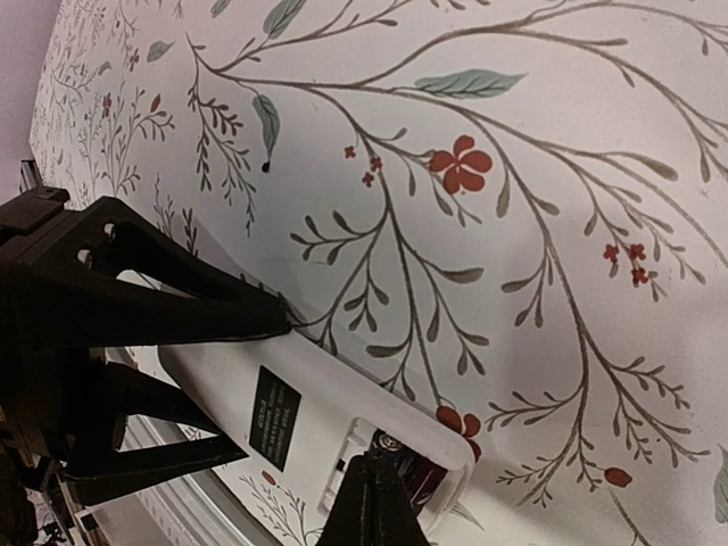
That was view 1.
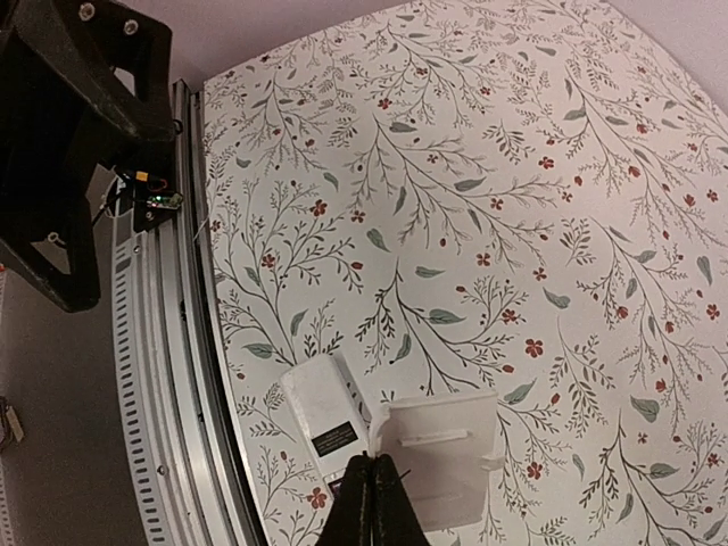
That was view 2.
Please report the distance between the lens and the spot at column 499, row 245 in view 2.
about 34.9cm

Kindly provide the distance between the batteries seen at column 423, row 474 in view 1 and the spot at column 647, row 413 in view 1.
about 6.1cm

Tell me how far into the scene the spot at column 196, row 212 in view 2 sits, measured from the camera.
about 45.1cm

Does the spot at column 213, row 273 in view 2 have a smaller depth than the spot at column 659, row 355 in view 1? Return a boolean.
false

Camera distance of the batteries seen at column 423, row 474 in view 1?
about 9.4cm

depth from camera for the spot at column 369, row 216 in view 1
about 10.9cm

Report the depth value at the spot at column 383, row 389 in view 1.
about 11.1cm

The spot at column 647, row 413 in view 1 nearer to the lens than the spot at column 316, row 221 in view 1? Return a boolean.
true

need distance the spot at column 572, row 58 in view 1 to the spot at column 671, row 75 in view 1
about 2.5cm

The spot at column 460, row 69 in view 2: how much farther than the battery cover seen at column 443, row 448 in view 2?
about 35.5cm

